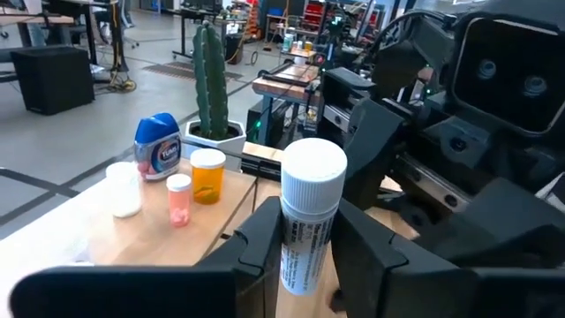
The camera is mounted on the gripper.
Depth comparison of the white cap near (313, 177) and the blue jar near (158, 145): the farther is the blue jar.
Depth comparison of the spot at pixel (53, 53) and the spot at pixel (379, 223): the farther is the spot at pixel (53, 53).
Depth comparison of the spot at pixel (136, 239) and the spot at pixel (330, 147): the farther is the spot at pixel (136, 239).
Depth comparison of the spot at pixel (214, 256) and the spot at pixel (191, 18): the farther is the spot at pixel (191, 18).
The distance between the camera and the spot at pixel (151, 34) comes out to 552.0 cm.
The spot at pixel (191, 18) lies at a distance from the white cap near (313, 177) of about 610.5 cm.
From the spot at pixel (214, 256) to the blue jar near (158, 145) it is 37.4 cm.
